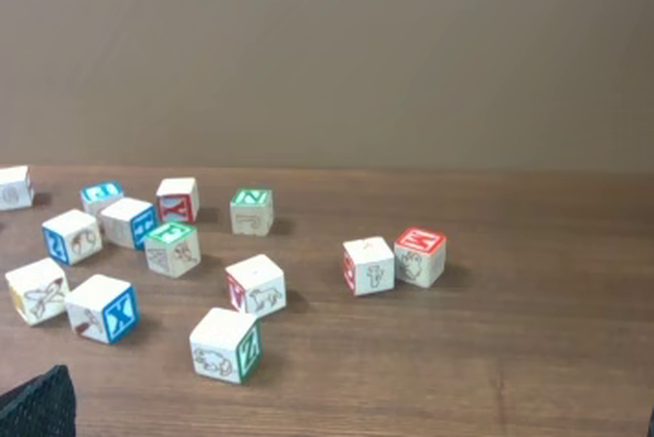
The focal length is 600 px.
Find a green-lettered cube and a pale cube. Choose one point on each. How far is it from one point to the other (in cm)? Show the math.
Green-lettered cube: at (170, 242), depth ≈ 44.2 cm
Pale cube: at (39, 286), depth ≈ 39.3 cm
Offset across the image ≈ 7.6 cm
Depth offset = 44.2 − 39.3 = 4.9 cm
Total distance = √(offset across the image² + depth offset²) = √(7.6² + 4.9²) = 9.0 cm
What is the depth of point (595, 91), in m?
0.591
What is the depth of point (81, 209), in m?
0.554
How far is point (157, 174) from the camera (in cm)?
62.4
